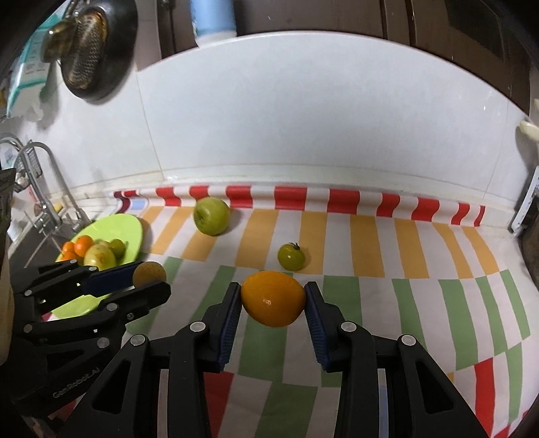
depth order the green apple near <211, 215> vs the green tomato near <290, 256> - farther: the green apple
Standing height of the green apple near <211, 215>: 4.5 centimeters
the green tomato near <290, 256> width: 2.7 centimeters
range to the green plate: 27.9 centimeters
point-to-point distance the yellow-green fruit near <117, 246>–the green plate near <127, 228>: 5.5 centimeters
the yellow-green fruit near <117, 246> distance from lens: 23.3 centimeters
